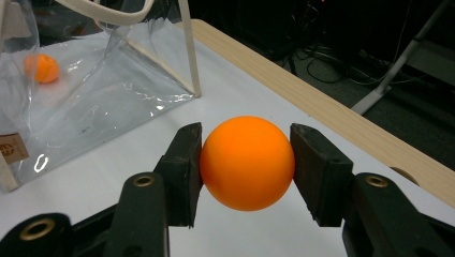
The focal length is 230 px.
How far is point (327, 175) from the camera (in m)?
0.071
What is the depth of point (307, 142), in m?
0.084
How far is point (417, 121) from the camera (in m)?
1.333
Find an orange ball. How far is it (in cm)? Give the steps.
Position in the image: (44, 77)
Opposite edges: (41, 54), (41, 82)
Span in pixels = 82 - 54 = 28 px
Real span ≈ 4.1 cm
Depth = focal length · real span / span in pixels = 230 · 4.1 / 28 = 33.7 cm
